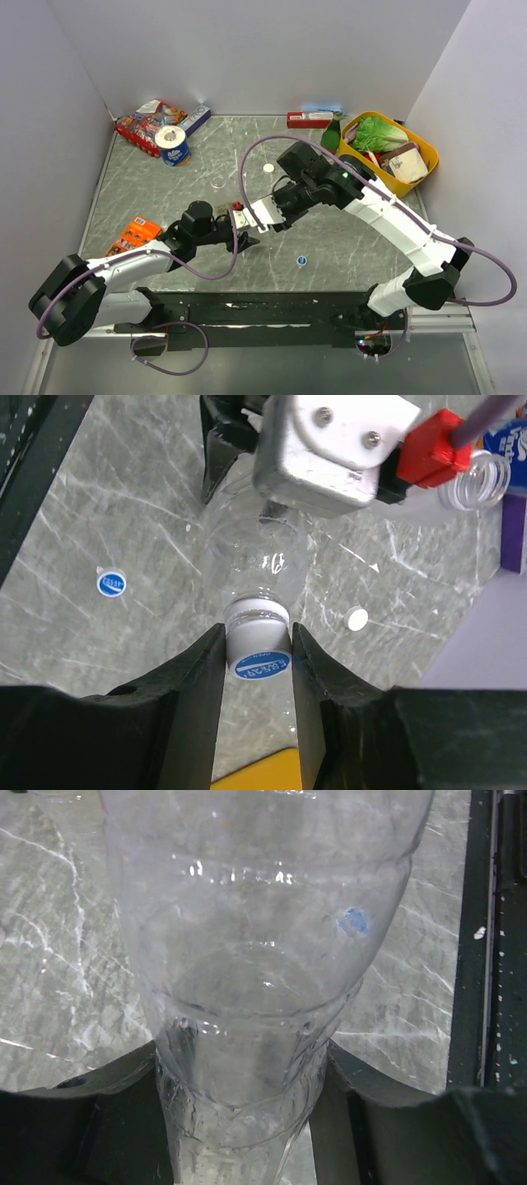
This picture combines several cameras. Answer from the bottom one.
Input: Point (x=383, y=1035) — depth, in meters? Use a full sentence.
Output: The range from the camera to point (x=383, y=1035) is 0.255 m.
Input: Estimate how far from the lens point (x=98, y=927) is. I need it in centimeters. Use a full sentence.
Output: Along the camera's viewing axis, point (x=98, y=927) is 31.4 cm out.
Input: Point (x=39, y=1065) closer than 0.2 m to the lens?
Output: no
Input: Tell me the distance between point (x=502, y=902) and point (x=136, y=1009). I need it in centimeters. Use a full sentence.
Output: The direct distance between point (x=502, y=902) and point (x=136, y=1009) works out to 34.2 cm.
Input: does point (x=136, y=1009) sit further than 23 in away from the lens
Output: no
